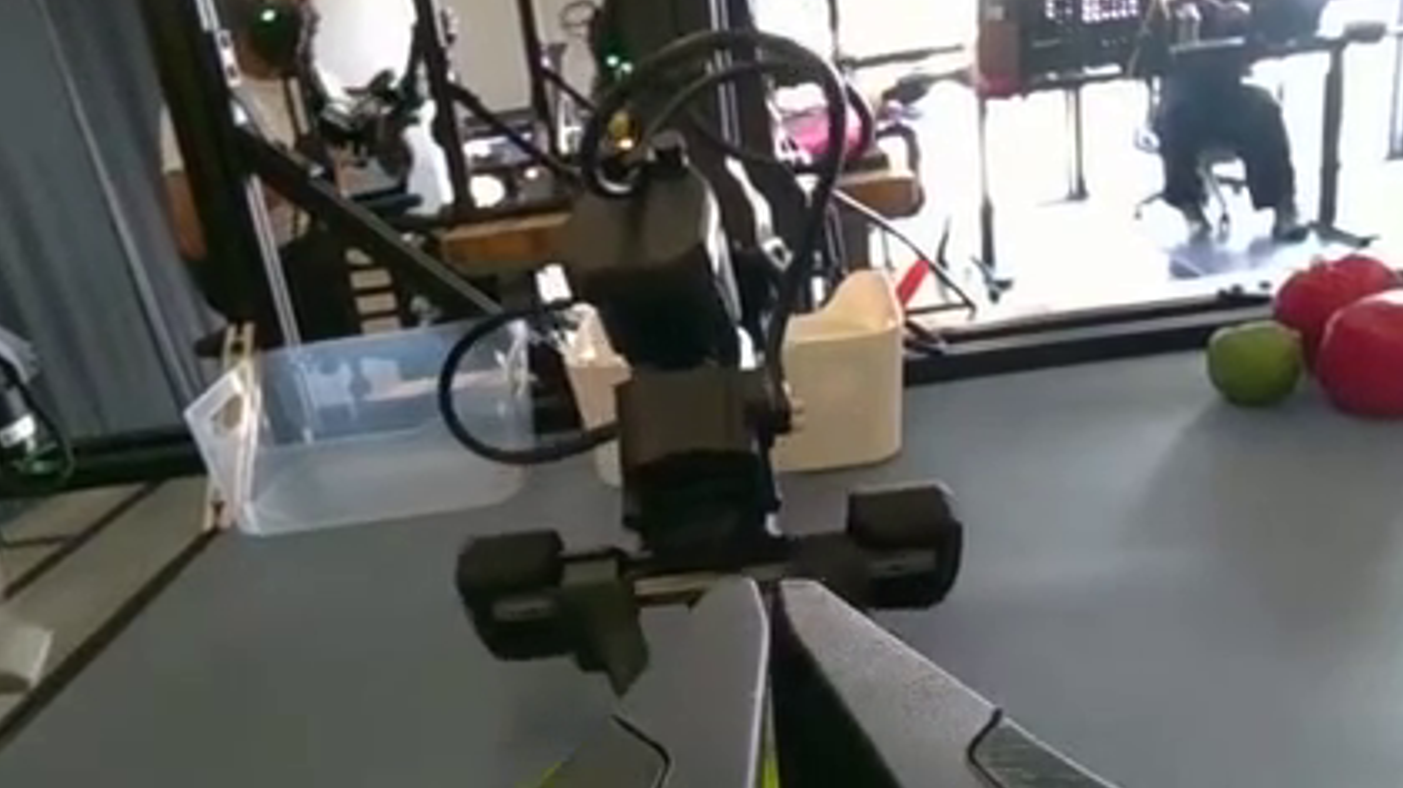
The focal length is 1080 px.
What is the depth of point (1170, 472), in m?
0.551
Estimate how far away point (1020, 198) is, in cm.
321.2
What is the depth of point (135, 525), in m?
0.709
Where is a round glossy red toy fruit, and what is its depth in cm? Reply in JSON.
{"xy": [1391, 348], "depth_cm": 55.5}
